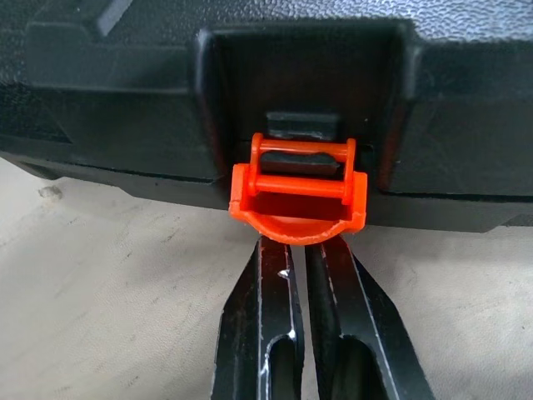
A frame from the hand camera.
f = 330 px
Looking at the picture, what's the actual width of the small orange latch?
2.8 cm

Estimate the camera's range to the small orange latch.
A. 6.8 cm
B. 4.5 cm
A

